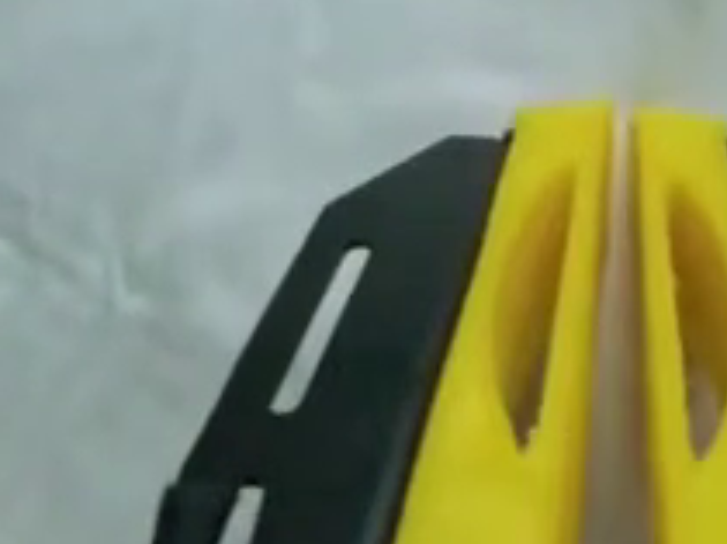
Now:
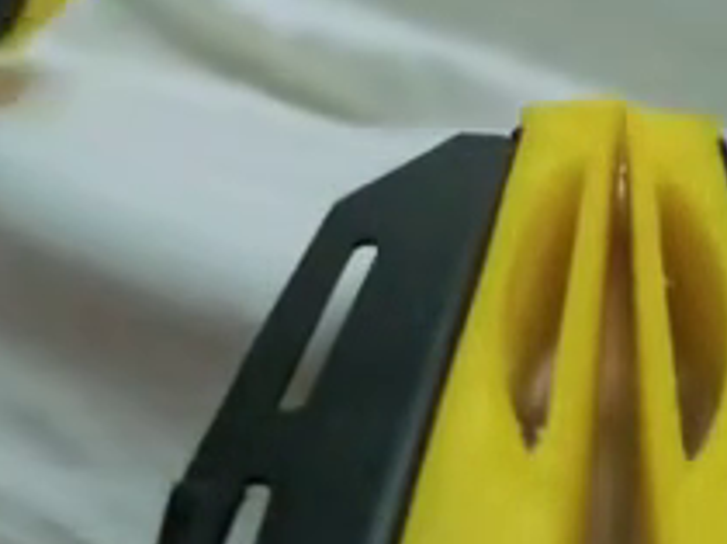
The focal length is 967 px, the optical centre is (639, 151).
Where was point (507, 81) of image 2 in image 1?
out of view
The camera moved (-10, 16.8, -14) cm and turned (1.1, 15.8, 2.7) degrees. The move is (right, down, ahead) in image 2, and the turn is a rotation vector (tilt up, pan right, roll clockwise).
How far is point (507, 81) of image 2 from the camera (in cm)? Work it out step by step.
In image 1: out of view, so can't triangulate
Estimated depth ≈ 27.4 cm
